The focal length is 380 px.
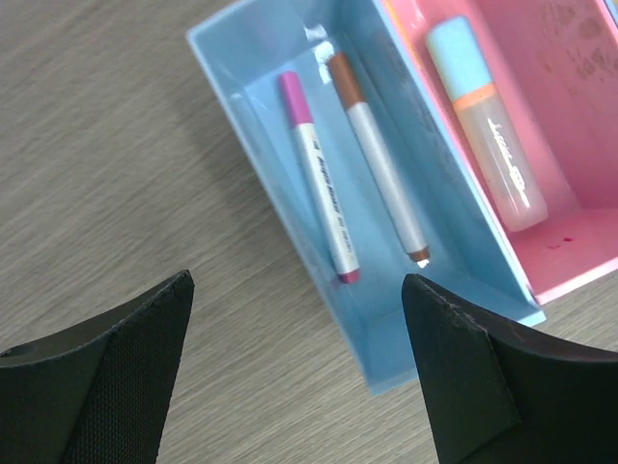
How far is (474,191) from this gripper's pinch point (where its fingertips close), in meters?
0.078

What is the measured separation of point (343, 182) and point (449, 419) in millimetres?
143

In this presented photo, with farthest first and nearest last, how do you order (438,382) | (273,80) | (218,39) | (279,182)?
(273,80) → (279,182) → (218,39) → (438,382)

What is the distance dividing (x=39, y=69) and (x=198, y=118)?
0.105m

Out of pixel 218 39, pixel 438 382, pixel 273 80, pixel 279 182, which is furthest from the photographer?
pixel 273 80

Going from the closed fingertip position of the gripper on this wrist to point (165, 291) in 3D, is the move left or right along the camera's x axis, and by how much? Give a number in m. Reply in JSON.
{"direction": "left", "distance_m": 0.043}

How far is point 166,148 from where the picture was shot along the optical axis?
22.9 cm

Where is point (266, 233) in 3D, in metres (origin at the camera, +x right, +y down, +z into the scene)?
(-0.026, 0.000, 0.227)

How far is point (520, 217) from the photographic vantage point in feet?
0.661

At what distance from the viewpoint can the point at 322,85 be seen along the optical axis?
21.9cm

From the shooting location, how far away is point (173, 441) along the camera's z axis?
23.5cm

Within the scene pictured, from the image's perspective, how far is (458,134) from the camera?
0.686ft

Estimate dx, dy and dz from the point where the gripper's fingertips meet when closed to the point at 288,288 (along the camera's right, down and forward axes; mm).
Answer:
(-10, 14, 78)

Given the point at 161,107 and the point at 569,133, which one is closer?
the point at 569,133

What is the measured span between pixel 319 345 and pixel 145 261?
0.118 metres

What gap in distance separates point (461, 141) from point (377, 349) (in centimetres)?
12.2

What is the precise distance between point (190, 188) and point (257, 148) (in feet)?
0.237

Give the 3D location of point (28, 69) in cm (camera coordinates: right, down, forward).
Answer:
(-17.4, -10.2, 23.2)

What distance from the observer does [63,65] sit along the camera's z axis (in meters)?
0.230

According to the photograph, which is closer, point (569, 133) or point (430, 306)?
point (430, 306)

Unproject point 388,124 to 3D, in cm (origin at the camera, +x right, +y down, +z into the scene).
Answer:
(4.5, -6.3, 21.7)

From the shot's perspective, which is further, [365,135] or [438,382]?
[365,135]

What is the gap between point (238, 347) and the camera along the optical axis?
231 mm

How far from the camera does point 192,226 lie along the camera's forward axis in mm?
229

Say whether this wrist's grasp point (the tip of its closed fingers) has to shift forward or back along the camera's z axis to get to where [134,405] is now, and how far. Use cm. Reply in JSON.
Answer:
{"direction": "back", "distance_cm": 5.2}

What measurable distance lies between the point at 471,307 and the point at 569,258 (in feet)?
0.282

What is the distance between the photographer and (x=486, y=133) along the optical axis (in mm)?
197
